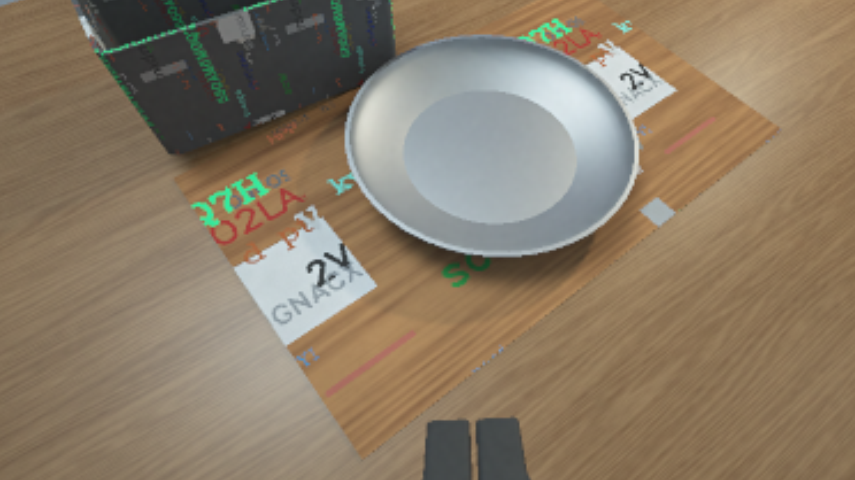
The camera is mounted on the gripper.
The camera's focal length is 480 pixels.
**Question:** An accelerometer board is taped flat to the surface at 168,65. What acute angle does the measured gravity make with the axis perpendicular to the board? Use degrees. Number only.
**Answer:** 90

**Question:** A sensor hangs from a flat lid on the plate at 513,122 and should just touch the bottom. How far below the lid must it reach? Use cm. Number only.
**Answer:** 2.0

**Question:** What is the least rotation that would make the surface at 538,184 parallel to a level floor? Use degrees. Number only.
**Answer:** 0

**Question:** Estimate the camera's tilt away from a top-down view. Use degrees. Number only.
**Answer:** 32

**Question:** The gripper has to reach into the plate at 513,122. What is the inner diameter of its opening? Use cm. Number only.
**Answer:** 18.2

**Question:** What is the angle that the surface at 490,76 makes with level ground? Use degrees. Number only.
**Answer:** 23

